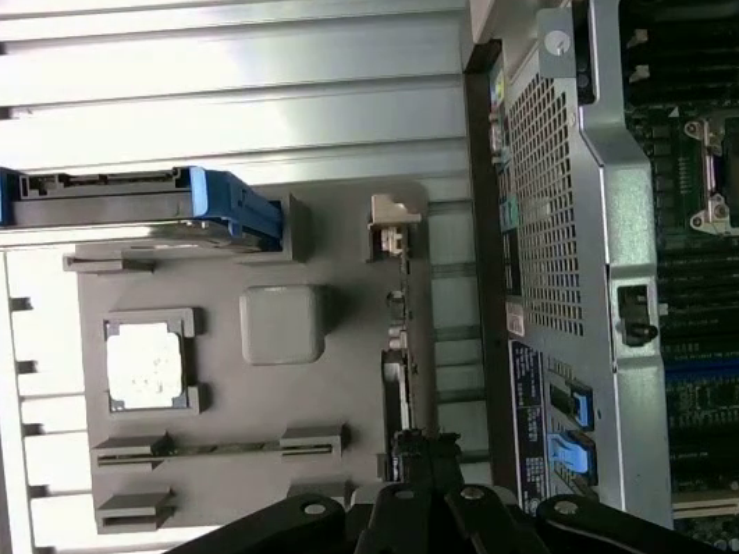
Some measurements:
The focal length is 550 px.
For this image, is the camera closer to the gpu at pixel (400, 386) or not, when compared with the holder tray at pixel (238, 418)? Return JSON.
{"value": true}

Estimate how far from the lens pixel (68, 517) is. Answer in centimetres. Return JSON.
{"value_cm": 35.6}

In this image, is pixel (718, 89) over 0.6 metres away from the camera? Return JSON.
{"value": false}

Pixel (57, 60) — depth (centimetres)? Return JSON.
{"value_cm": 35.8}

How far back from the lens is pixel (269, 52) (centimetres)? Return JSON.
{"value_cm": 35.1}

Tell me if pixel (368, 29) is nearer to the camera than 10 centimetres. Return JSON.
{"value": false}

